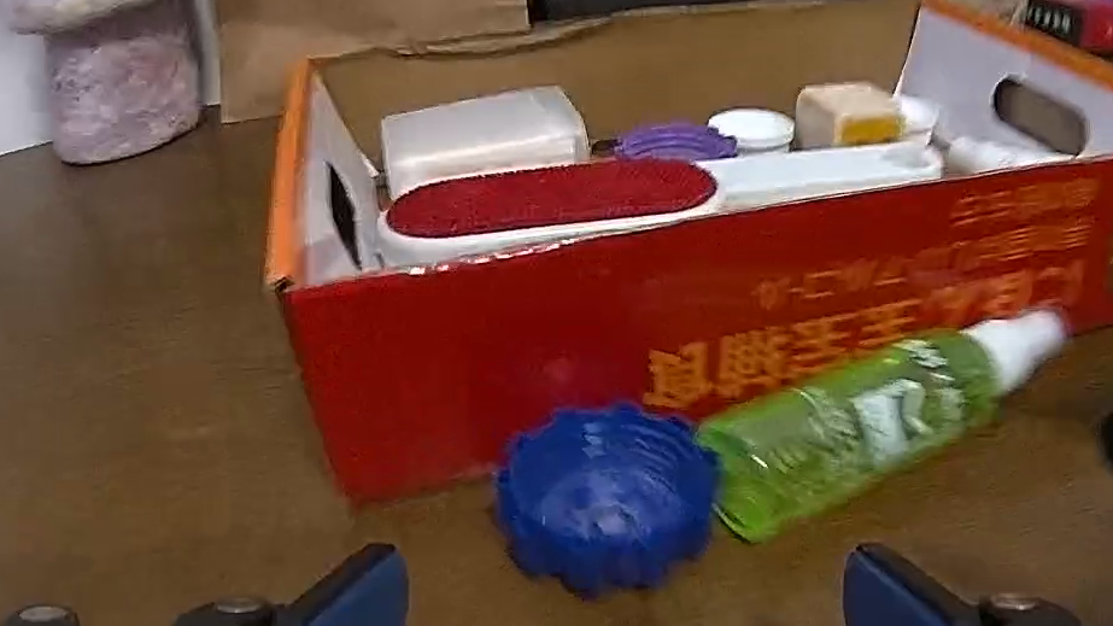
Q1. As the camera sees it, on which side, right or left, is the green spray bottle at <863, 419> free to be touched without a sideways swipe also catching the blue ridged cap at <607, 496>?
A1. right

Q2. In this photo, which edge of the blue ridged cap at <607, 496> faces toward the green spray bottle at <863, 419>: right or left?
A2. right

